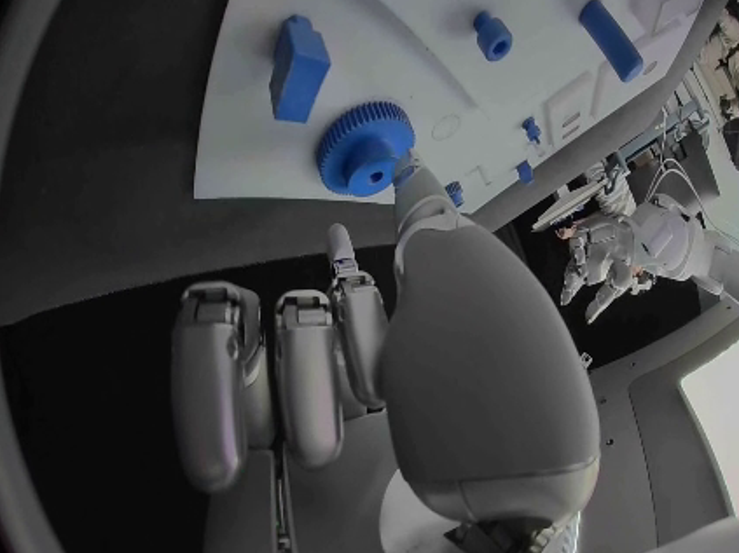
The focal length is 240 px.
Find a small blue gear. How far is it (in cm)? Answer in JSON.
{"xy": [357, 156], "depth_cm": 11.9}
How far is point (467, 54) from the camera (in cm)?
9.3
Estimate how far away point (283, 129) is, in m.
0.103
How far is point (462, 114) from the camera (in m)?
0.152
